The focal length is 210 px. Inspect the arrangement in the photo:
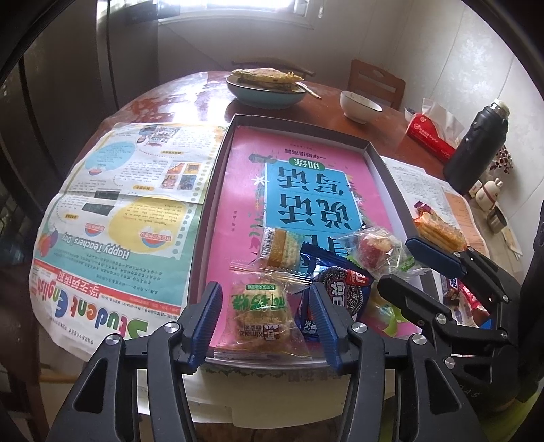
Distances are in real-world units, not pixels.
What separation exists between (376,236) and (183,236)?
0.17 m

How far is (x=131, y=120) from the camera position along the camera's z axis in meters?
0.32

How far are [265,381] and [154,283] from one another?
0.12 meters

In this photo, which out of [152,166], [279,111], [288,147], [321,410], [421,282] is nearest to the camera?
[321,410]

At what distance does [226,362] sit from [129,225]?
0.17 metres

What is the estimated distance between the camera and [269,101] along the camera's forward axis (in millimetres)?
360

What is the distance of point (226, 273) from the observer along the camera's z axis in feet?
0.56

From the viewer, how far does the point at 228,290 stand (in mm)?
164

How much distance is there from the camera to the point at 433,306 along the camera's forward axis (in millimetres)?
89

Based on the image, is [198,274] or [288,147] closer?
[198,274]

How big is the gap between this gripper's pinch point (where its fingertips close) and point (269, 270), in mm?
23

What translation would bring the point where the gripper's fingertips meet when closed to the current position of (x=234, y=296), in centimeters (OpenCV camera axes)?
(-2.2, 0.8, 0.6)

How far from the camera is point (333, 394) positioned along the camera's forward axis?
0.13m

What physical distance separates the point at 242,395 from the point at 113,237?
0.19 m

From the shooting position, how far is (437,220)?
0.24 meters

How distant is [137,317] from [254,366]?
10.6cm

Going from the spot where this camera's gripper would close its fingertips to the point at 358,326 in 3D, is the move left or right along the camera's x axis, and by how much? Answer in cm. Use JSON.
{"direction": "right", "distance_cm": 3.8}

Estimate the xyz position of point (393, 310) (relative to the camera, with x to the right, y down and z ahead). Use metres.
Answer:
(0.105, 0.065, 0.143)

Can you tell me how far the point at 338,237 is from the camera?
21.1cm

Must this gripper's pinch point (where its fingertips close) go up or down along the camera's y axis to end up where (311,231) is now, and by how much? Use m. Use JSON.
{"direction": "up", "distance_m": 0.036}

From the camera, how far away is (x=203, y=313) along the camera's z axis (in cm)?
9.1

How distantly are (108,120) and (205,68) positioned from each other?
3.190ft

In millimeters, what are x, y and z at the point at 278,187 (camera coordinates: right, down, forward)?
(12, -52, 236)

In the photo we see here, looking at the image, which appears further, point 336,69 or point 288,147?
point 336,69

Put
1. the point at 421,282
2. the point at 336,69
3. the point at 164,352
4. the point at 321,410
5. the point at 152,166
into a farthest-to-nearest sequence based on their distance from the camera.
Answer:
the point at 336,69
the point at 152,166
the point at 421,282
the point at 321,410
the point at 164,352

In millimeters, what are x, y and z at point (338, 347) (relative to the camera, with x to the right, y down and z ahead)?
(27, 45, 70)

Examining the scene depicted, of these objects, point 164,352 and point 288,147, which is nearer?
point 164,352
